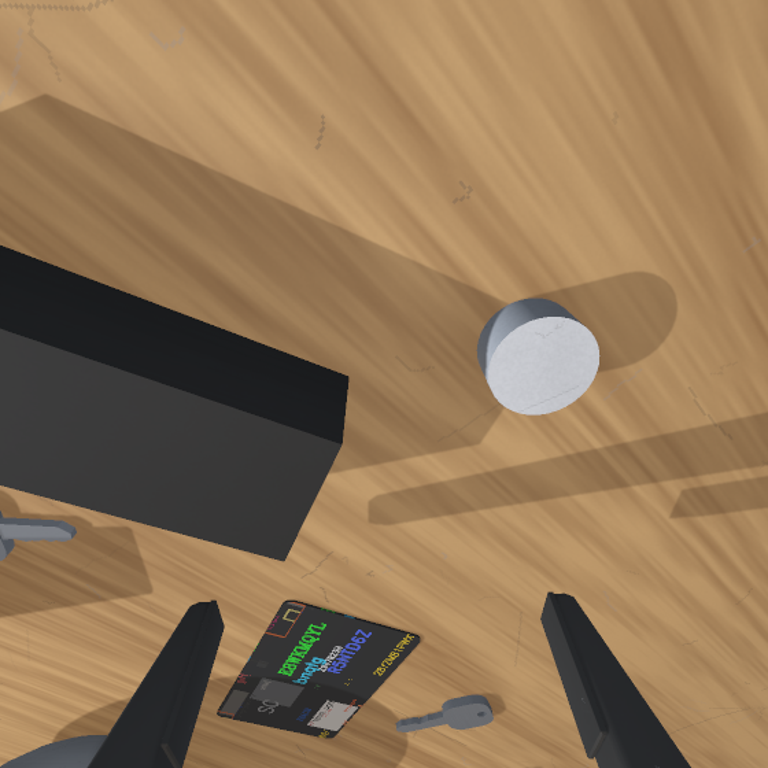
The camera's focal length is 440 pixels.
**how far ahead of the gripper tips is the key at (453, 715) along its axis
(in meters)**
In the pointing direction, the distance still to close between the jaws and the key at (453, 715) is 0.020 m.

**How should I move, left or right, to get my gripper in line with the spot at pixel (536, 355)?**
The spot at pixel (536, 355) is positioned to the gripper's right.

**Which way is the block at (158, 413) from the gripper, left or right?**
The lateral correction needed for the block at (158, 413) is to the left.

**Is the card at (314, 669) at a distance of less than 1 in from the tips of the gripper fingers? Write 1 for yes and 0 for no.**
0

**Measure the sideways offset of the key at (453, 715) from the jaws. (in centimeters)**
Laterally, the key at (453, 715) lies away from the gripper tips by 3.0 cm to the right.

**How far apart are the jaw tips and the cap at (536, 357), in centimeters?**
Straight-line range from the fingertips to the cap at (536, 357): 7.5 cm.

